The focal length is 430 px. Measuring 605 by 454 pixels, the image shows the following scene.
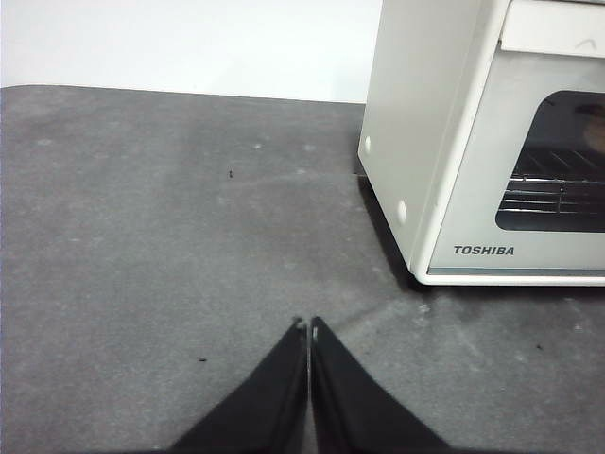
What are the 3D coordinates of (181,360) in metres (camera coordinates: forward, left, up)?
(0.252, 0.075, -0.078)

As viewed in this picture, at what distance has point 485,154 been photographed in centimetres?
23.9

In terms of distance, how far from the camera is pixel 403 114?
313mm

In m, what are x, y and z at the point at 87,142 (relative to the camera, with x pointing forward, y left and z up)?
(0.494, 0.254, 0.098)

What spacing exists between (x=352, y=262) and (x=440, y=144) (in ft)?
0.430

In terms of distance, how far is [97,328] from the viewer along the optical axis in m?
0.267

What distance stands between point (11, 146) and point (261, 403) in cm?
51.6

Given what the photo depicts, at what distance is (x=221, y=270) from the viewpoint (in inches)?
12.77

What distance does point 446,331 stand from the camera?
0.289m

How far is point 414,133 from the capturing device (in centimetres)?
28.8

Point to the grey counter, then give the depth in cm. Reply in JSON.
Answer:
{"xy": [169, 236], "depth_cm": 35.4}

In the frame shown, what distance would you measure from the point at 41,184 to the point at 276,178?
0.734 ft

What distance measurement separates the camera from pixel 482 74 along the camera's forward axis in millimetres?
213

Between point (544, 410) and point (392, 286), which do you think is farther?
point (392, 286)

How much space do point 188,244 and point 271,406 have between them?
0.286m

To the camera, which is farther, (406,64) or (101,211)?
(101,211)

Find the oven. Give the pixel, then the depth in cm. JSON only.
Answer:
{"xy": [472, 162], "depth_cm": 24.1}

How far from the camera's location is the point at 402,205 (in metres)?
0.308

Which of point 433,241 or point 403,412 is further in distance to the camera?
point 433,241
